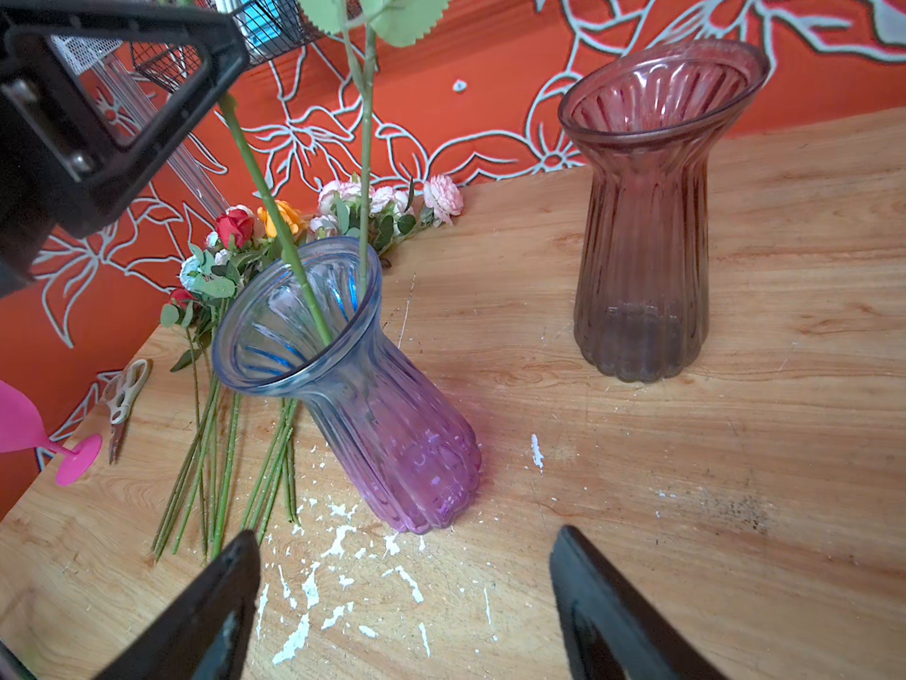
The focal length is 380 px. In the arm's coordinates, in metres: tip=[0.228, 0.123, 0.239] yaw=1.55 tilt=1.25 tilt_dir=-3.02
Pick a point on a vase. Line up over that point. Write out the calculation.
Vase: pixel (645, 117)
Where the gripper would land: (545, 657)
Offset right in the image: about 0.146 m
Offset up in the image: about 0.241 m
Image right, in the arm's axes = (cos(yaw), sin(yaw)) = (cos(1.55), sin(1.55)) = (0.021, 1.000)
Image up, in the arm's axes = (-sin(yaw), cos(yaw)) = (-1.000, 0.021)
Move = offset right * image right + offset up * image up = 0.146 * (0.021, 1.000) + 0.241 * (-1.000, 0.021) = (-0.238, 0.151) m
Target = tip + move = (0.228, 0.123) + (-0.238, 0.151) = (-0.010, 0.274) m
Distance to move = sqrt((-0.238)^2 + 0.151^2) = 0.282 m
Lined up already (within 0.02 m)? 0.282 >= 0.02, so no
